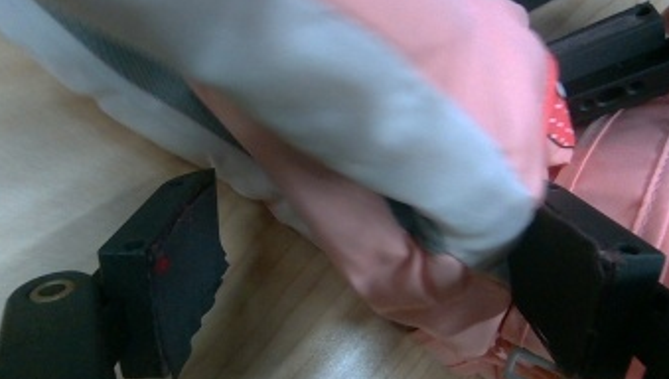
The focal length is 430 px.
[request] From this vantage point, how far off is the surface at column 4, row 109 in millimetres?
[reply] 112 mm
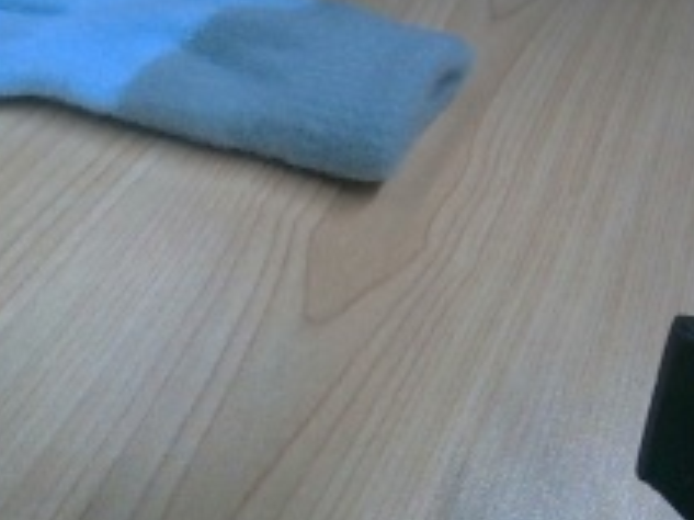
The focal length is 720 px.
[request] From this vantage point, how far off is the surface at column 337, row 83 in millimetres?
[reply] 170 mm
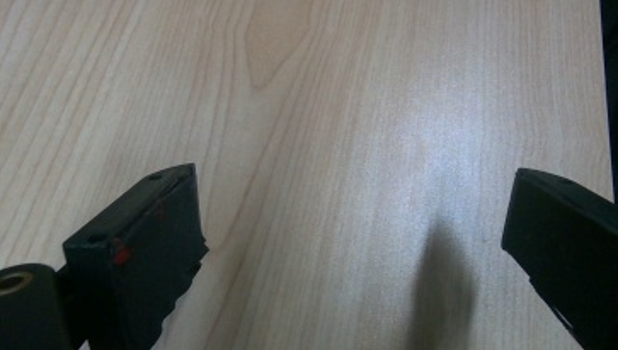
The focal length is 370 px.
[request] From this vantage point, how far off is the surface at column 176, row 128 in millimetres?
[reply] 127 mm
